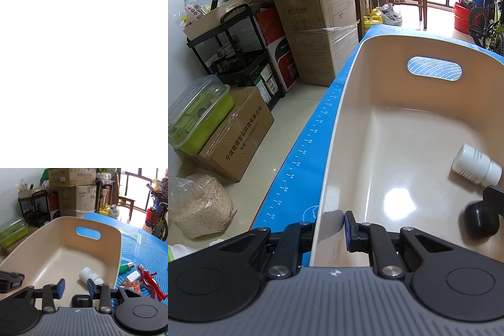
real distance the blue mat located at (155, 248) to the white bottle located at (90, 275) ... 39 centimeters
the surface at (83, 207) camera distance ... 96 centimeters
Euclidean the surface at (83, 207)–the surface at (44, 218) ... 44 centimeters
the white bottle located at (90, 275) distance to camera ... 23 centimeters
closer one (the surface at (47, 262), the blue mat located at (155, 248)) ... the surface at (47, 262)
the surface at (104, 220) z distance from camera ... 55 centimeters
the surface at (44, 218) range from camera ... 97 centimeters
